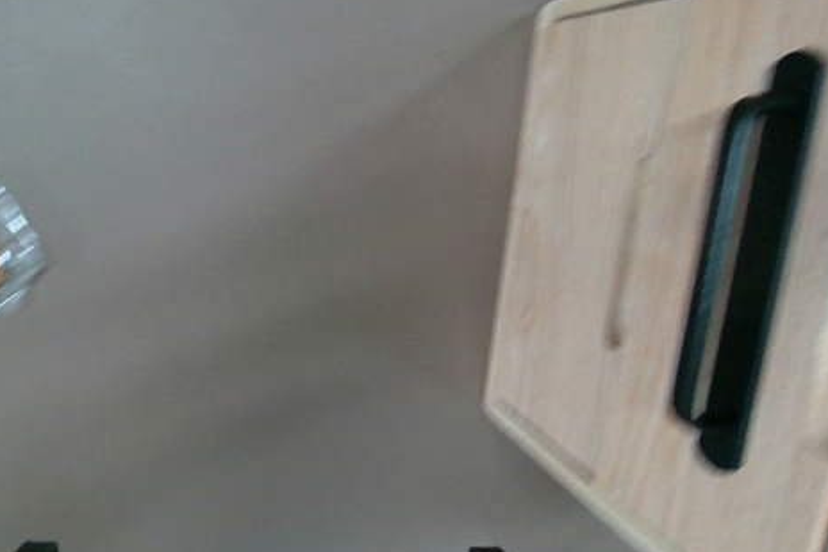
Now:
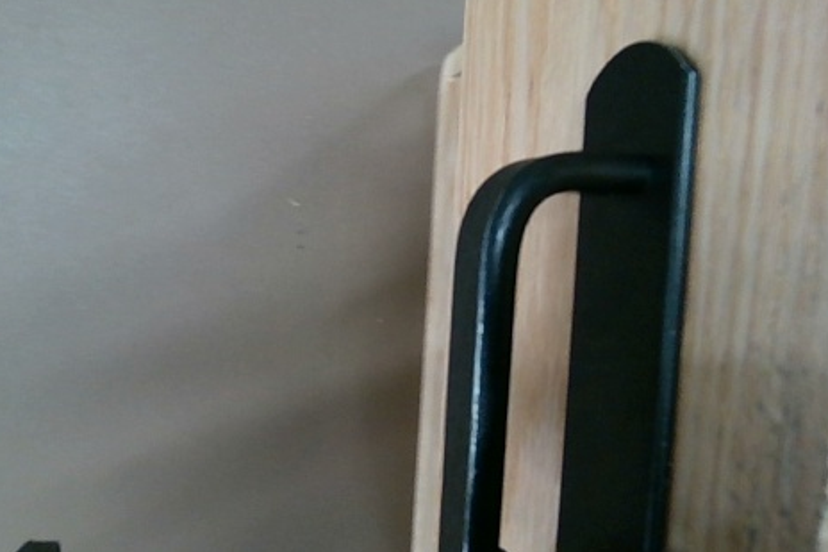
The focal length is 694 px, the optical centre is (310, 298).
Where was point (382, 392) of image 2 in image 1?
[486, 220]
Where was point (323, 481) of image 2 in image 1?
[443, 278]
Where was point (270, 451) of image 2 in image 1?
[411, 255]
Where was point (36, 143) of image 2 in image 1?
[282, 34]
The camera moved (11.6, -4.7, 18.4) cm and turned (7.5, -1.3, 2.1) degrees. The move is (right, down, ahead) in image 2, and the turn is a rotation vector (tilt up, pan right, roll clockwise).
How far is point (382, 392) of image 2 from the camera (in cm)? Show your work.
Match in image 1: (486, 220)
Lens distortion: small
Without the rotation = (486, 220) rotated by (-7.5, 1.3, -2.1) degrees = (500, 304)
Parallax in x = 500 - 382 = 118 px
Pixels from centre = 500 - 310 = 190 px
Depth = (focal length × move right - pixels from centre × move ahead) / parallax = (694 × 11.6 - 190 × 18.4) / 118 = (8050.4 - 3496) / 118 = 4554.4 / 118 = 38.6 cm
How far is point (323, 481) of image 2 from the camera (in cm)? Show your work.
Match in image 1: (443, 278)
Lens distortion: small
Without the rotation = (443, 278) rotated by (-7.5, 1.3, -2.1) degrees = (461, 364)
Parallax in x = 461 - 323 = 138 px
Pixels from centre = 461 - 310 = 151 px
Depth = (focal length × move right - pixels from centre × move ahead) / parallax = (694 × 11.6 - 151 × 18.4) / 138 = (8050.4 - 2778.4) / 138 = 5272 / 138 = 38.2 cm
